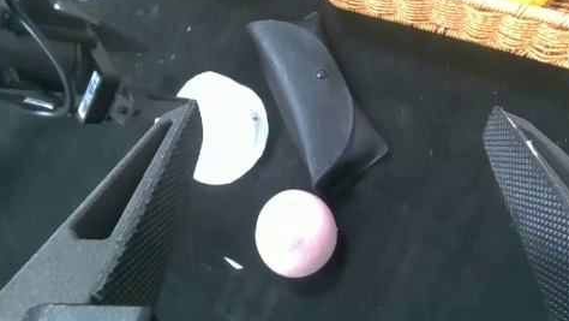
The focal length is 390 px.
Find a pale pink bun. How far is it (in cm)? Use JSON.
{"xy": [297, 233], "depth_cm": 30.2}
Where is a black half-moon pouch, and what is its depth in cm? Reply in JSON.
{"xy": [334, 135], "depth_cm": 32.3}
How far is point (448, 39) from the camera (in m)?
0.345
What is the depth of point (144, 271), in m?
0.088
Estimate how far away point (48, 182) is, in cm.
46.0
